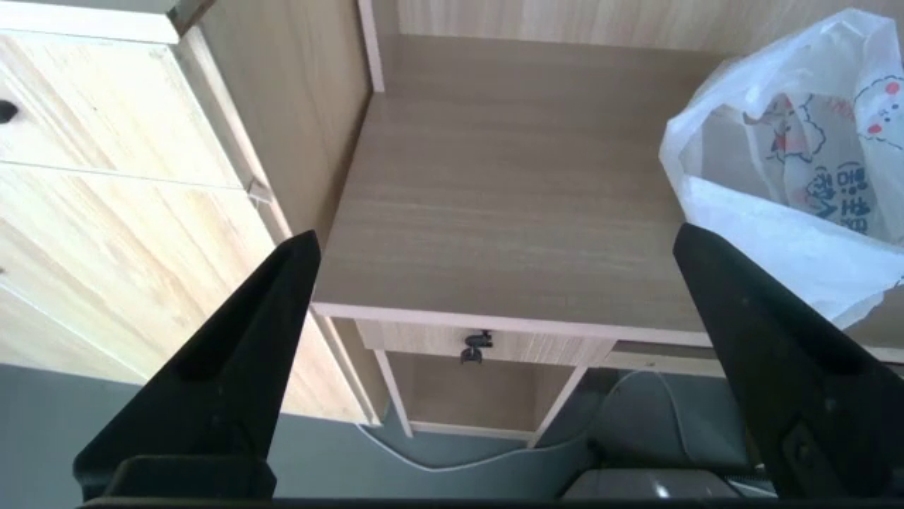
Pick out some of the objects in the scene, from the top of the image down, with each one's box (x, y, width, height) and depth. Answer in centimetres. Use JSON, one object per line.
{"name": "light wooden cabinet", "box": [0, 0, 387, 424], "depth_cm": 37.2}
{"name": "light wooden cabinet", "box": [314, 0, 590, 445], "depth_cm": 52.2}
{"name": "white plastic bag", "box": [660, 10, 244, 318], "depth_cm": 55.8}

